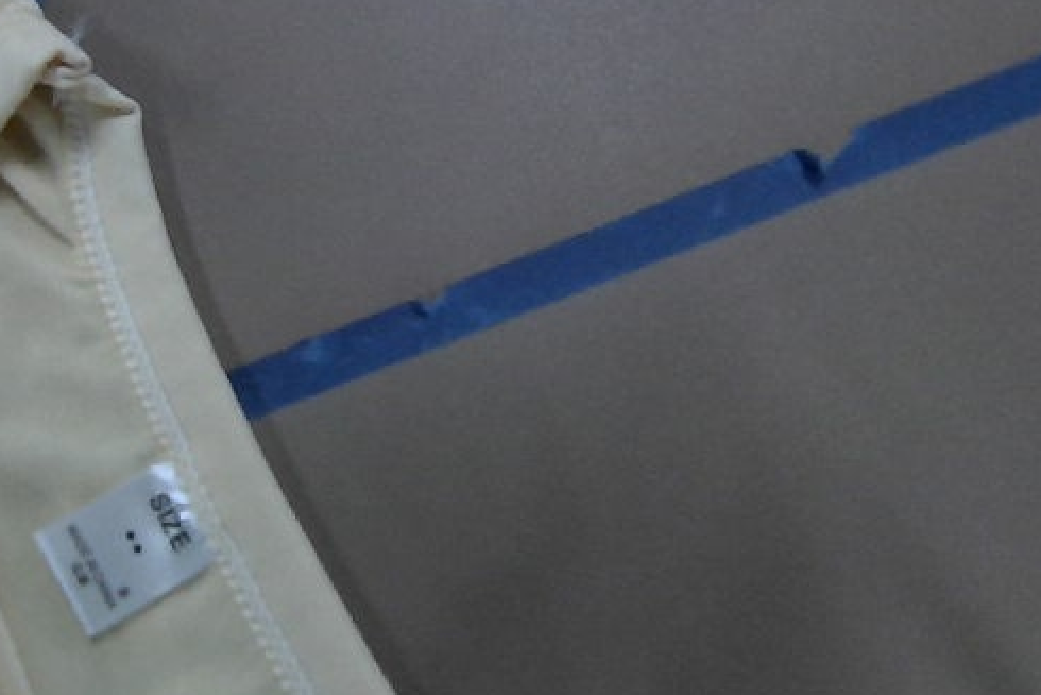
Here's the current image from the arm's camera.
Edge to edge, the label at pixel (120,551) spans 3 cm.
